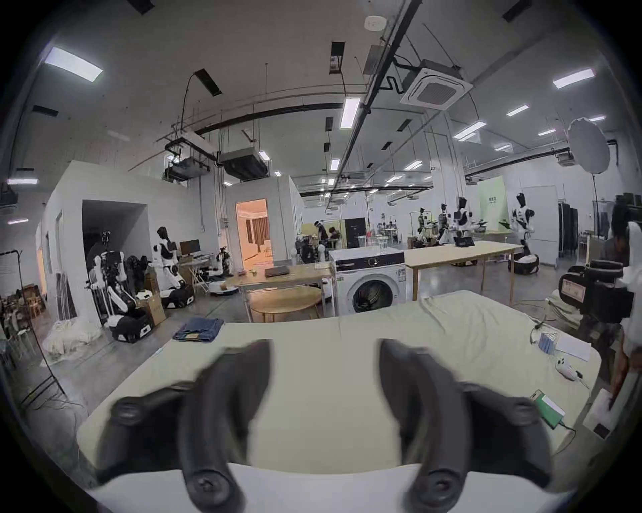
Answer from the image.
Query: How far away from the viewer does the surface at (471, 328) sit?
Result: 2 feet
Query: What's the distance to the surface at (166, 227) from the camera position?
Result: 13 feet
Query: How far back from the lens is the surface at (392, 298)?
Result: 5 feet
